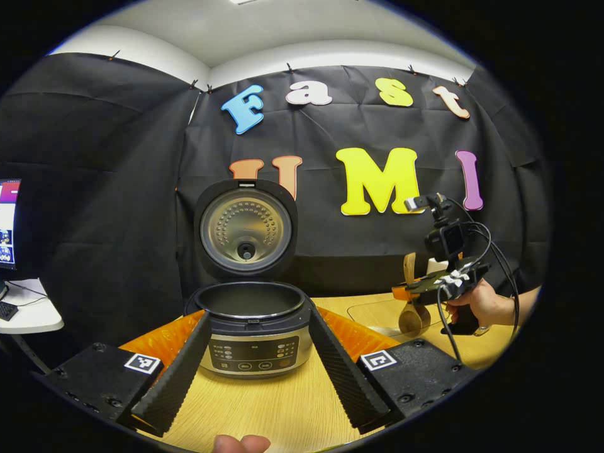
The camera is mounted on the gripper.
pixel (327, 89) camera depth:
77.6 centimeters.
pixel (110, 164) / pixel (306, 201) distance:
83.8 centimeters.
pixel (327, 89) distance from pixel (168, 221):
107.4 centimeters.
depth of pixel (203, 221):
36.2 centimeters.
